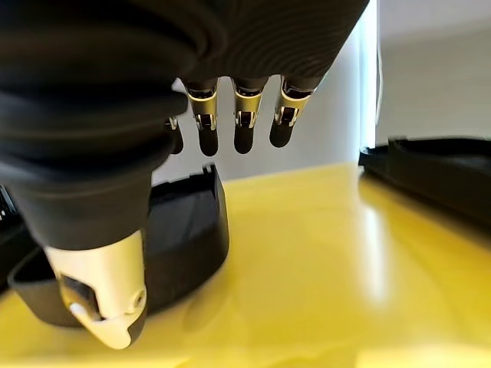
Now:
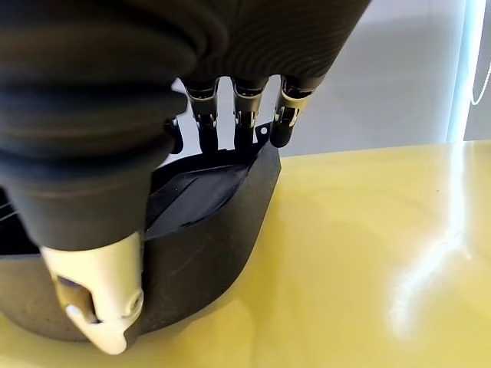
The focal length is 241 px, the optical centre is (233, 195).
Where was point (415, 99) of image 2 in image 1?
[330, 123]
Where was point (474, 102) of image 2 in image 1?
[376, 122]
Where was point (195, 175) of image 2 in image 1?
hidden
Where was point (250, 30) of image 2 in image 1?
on the gripper
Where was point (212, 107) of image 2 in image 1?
on the gripper
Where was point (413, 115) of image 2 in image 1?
[331, 136]
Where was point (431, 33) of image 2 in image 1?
[335, 69]
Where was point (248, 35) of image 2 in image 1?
on the gripper
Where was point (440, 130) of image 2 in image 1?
[354, 147]
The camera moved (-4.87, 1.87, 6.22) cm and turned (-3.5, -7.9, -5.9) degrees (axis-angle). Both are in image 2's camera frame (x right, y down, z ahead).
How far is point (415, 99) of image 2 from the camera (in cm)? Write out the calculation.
Same point in image 1: (330, 123)
Lens distortion: small
Without the rotation = (330, 123) rotated by (3.5, 7.9, 5.9) degrees = (382, 114)
Parallax in x = 382 - 415 = -33 px
Pixels from centre = 382 - 233 = 149 px
Depth = (focal length * move right - pixels from centre * move ahead) / parallax = (241 * (-4.87) - 149 * 6.22) / (-33) = (-1173.67 - 926.78) / (-33) = -2100.45 / (-33) = 63.6 cm
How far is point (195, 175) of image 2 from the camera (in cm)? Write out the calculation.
Same point in image 1: hidden, so can't triangulate
Estimated depth ≈ 30.4 cm
